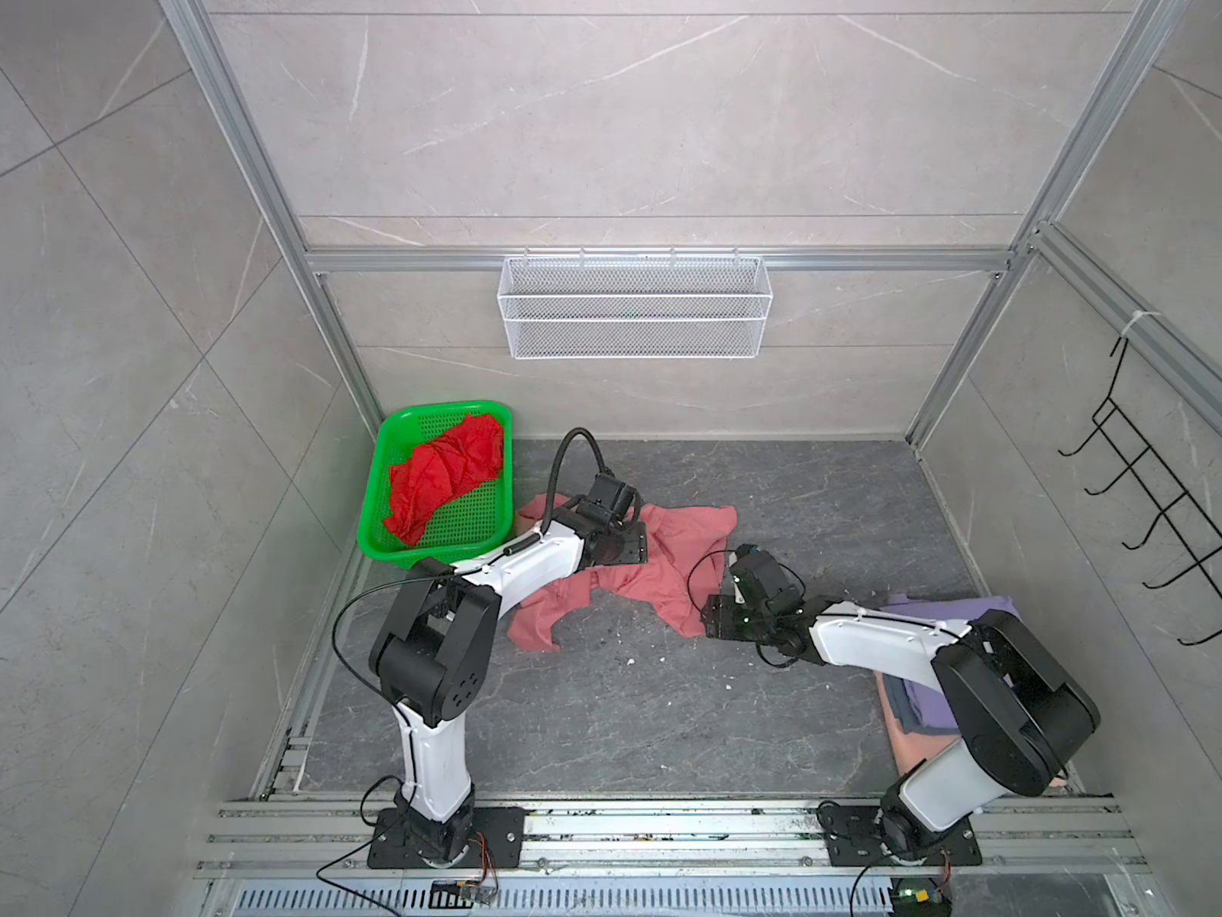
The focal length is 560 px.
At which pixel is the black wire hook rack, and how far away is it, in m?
(1211, 556), 0.644 m
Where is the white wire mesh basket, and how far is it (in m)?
(547, 314), 0.898 m
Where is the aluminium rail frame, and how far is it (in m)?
(651, 845), 0.754 m
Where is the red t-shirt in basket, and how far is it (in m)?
(475, 449), 1.147 m
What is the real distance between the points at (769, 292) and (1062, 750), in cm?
67.9
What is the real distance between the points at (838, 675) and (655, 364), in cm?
65.8
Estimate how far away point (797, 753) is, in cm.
82.6
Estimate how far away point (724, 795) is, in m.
0.800
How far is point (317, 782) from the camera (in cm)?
80.0
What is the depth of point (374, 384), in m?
1.156
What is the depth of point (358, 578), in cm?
103.8
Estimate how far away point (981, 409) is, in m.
1.060
